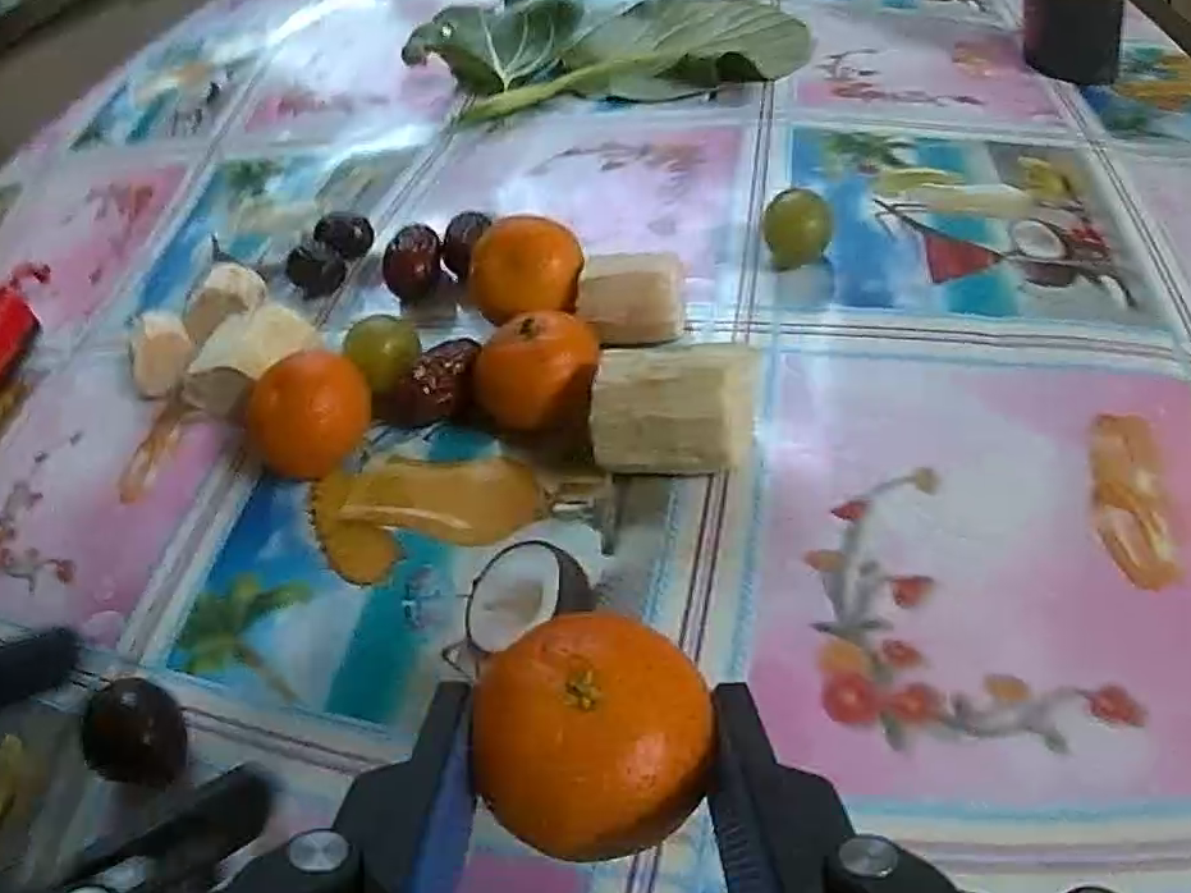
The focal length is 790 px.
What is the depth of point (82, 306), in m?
0.33
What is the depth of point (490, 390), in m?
0.21
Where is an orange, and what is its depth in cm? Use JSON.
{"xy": [592, 740], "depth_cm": 10.1}
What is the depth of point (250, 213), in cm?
34.1
